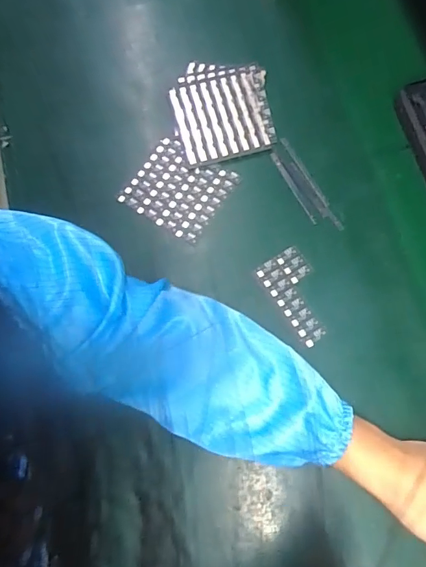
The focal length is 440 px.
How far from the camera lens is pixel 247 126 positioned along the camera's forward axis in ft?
1.623

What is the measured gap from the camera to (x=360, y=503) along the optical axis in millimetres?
386

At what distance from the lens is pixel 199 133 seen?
0.497m

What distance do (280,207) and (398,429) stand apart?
245mm

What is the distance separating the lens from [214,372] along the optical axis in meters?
0.353

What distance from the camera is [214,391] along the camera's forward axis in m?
0.354

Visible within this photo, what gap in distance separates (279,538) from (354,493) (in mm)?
77

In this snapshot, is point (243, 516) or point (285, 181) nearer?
point (243, 516)

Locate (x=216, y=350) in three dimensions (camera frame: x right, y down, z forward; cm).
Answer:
(0.3, 5.4, 35.3)

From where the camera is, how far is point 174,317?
354mm

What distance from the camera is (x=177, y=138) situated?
1.634 ft

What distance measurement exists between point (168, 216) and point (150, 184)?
0.143ft

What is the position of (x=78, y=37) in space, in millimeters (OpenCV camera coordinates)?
(-193, -354, 631)

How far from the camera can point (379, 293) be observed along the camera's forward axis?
0.442 meters

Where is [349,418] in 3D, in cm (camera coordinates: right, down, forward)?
(11.2, 11.1, 36.2)

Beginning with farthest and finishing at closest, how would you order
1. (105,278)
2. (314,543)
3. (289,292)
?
(289,292), (314,543), (105,278)

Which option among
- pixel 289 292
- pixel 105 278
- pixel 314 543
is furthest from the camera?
pixel 289 292

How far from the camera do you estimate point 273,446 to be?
1.132 feet

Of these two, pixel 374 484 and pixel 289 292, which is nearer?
pixel 374 484

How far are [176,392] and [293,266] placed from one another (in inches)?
7.12

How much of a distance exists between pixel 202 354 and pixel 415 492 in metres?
0.199

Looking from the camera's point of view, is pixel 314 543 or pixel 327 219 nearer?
pixel 314 543

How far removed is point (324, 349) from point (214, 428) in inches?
5.47
